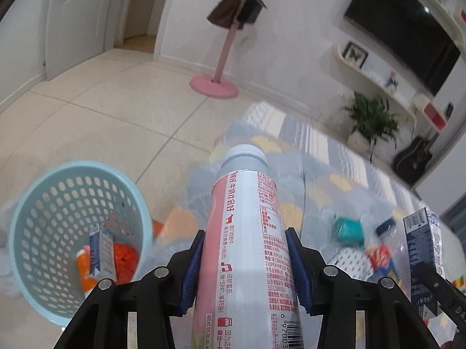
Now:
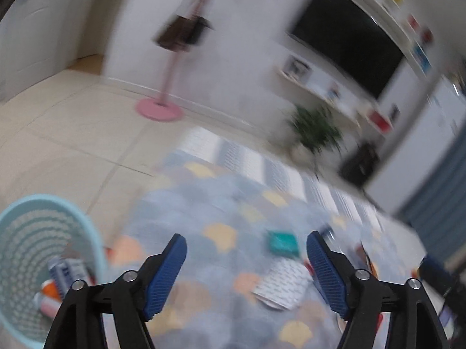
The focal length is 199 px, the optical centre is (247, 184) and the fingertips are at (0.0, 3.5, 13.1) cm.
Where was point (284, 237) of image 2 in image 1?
[351, 225]
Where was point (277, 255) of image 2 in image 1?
[343, 243]
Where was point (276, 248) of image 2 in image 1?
[342, 236]
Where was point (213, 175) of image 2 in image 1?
[279, 150]
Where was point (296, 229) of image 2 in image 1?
[361, 217]
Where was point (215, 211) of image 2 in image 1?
[282, 189]
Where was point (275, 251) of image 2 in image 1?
[342, 239]
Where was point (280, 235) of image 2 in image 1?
[347, 222]
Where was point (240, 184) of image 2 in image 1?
[309, 163]
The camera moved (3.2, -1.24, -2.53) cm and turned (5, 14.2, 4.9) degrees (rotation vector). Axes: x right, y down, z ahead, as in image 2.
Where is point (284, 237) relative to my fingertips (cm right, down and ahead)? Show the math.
Match in image 1: (351, 225)
Lens distortion: too large to triangulate
Depth by eye ≈ 30.4 cm
Right of the camera ≈ 5.9 cm
Down from the camera ≈ 8.4 cm
Offset = (right, down, depth) - fingertips = (5.9, 8.4, 30.4) - (0.0, 3.5, 13.1) = (5.9, 4.9, 17.3) cm
Between the fingers? no
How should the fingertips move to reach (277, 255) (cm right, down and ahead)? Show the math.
Match in image 1: (343, 243)
Lens distortion: too large to triangulate
Depth by eye ≈ 29.7 cm
Right of the camera ≈ 4.8 cm
Down from the camera ≈ 11.1 cm
Offset = (right, down, depth) - fingertips = (4.8, 11.1, 29.7) - (0.0, 3.5, 13.1) = (4.8, 7.6, 16.6) cm
Between the fingers? no
